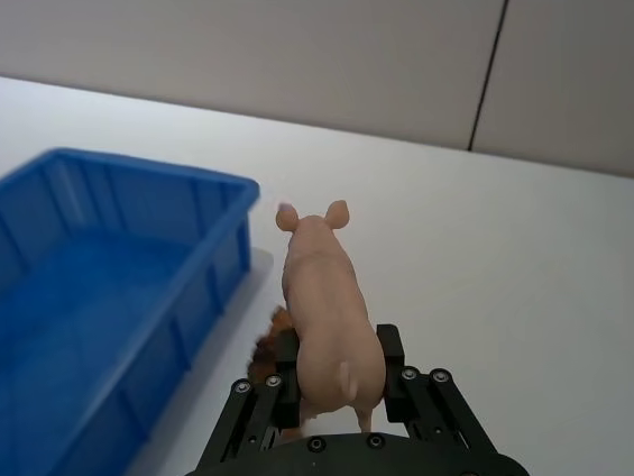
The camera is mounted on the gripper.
For this image, determine the depth of pixel <397, 164>. Reply in plain English. About 48.3 centimeters from the camera.
Depth difference? pixel <240, 190> vs. pixel <174, 404>. Reply in plain English. About 5.9 centimeters.
Camera distance of pixel <113, 268>? Reply in plain English. 34.5 centimeters, roughly.
I want the depth gap: how far behind pixel <23, 362> is pixel <182, 148>? Reply in plain English. About 22.5 centimeters further away.
